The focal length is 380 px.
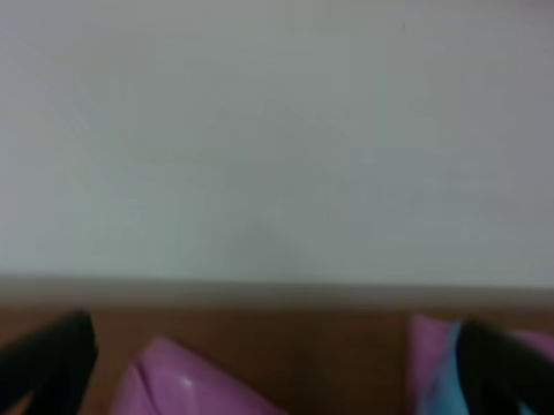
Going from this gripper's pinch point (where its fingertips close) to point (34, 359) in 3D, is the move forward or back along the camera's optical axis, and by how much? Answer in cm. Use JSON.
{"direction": "back", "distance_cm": 2.4}

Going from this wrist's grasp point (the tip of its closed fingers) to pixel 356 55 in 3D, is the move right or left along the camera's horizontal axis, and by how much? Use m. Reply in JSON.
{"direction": "right", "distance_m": 0.084}

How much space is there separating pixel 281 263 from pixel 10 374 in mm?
422

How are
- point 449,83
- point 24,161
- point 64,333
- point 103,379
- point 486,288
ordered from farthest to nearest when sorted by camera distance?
point 486,288 → point 449,83 → point 24,161 → point 103,379 → point 64,333

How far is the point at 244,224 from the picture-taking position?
447 millimetres

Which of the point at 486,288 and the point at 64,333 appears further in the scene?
the point at 486,288

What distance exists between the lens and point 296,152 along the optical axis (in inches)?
16.48

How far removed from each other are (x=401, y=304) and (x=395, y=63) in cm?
29.7

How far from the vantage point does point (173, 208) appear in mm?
426

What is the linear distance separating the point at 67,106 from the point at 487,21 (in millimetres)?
442

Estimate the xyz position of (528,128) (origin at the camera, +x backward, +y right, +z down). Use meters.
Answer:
(-0.448, 0.301, -0.095)

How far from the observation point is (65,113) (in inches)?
14.48

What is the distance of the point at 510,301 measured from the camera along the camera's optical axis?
0.527 meters

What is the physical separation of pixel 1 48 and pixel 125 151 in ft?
0.458

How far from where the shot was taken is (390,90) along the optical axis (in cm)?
40.7

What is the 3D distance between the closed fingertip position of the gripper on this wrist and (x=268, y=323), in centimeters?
35.6

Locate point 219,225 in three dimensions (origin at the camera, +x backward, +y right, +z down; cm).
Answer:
(-44.4, -6.8, 2.1)

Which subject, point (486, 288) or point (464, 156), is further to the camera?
point (486, 288)

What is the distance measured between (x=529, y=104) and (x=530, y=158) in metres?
0.071

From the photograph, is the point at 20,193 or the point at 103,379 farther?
the point at 20,193

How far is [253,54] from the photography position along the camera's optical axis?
0.373 metres

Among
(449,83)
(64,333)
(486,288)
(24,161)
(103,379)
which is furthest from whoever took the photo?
(486,288)

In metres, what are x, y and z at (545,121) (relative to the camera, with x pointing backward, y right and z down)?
(-0.447, 0.321, -0.103)

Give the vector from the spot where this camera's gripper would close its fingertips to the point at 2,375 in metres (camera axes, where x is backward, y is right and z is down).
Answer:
(0.032, -0.045, -0.006)

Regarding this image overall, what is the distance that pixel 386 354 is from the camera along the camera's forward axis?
427 mm

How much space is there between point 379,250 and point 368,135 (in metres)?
0.158

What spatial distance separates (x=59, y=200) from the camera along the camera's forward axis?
40.3cm
